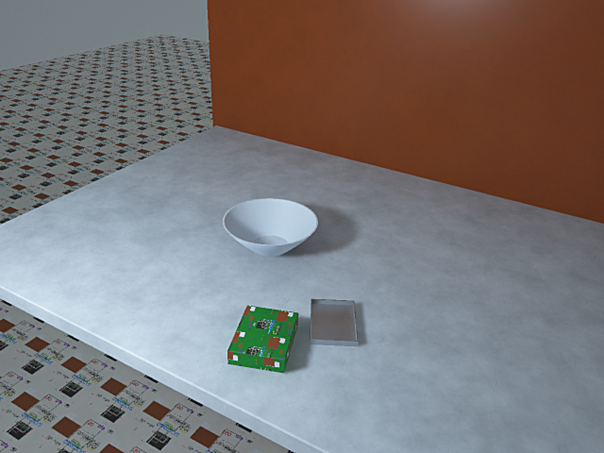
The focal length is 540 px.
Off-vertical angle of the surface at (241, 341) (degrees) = 90
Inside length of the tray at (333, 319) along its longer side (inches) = 3
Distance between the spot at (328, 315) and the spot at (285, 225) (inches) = 10
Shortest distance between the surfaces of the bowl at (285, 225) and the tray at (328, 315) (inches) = 4
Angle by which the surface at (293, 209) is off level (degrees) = 51
